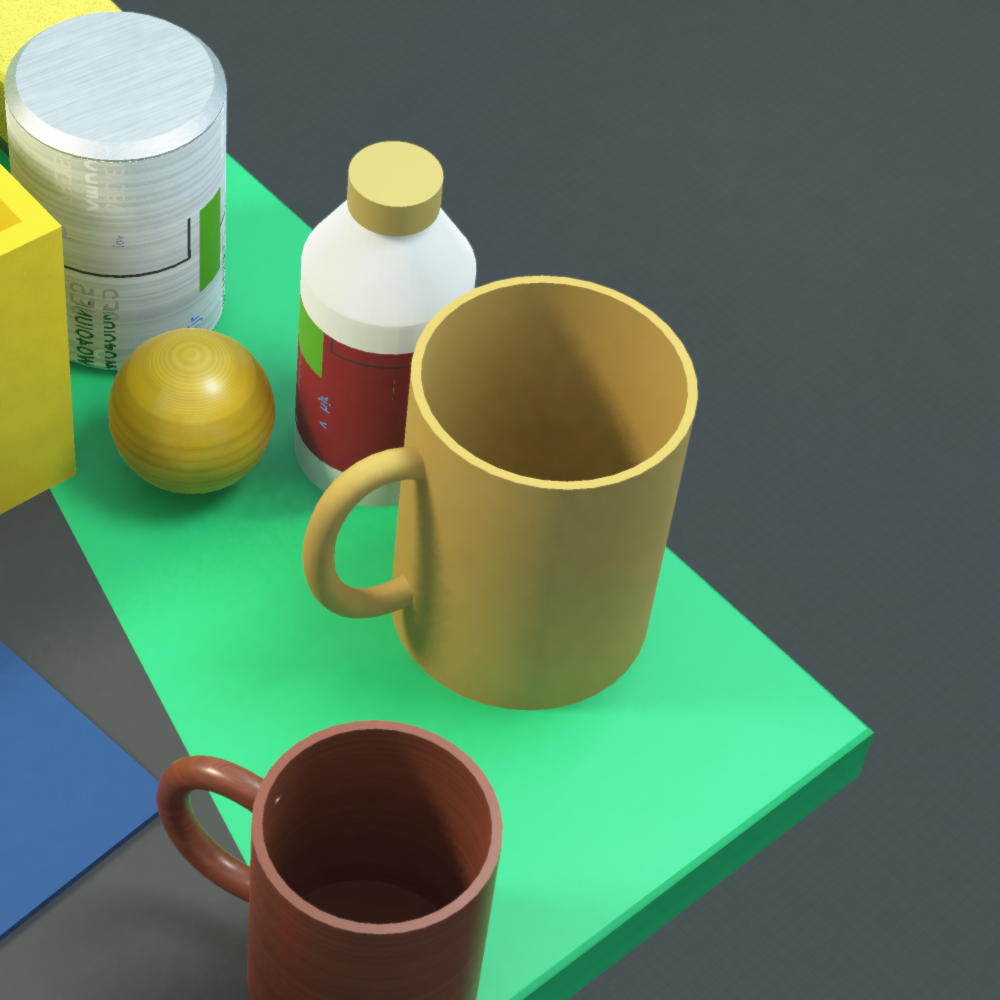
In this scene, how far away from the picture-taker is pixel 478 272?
1.957m

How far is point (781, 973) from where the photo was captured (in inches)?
62.69

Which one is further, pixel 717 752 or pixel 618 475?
pixel 717 752

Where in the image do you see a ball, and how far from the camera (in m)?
(191,411), 0.855 m

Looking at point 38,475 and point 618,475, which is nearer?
point 618,475

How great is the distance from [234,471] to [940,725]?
0.948m

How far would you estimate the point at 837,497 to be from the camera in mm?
1844

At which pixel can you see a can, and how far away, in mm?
(125,174), 852 mm

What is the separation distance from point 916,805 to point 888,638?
135mm

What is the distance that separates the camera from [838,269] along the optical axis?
6.538 ft

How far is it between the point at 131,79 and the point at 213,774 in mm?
259

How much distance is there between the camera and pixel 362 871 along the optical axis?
795 mm

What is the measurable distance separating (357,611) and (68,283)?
0.164 m

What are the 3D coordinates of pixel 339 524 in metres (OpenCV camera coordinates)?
(-0.049, 0.007, 0.792)

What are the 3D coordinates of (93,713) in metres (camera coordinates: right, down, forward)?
(-0.131, 0.069, 0.834)

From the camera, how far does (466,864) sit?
0.760m

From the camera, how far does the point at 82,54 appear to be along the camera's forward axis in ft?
2.861

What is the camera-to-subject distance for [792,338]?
76.43 inches

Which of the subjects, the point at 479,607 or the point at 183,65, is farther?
the point at 183,65
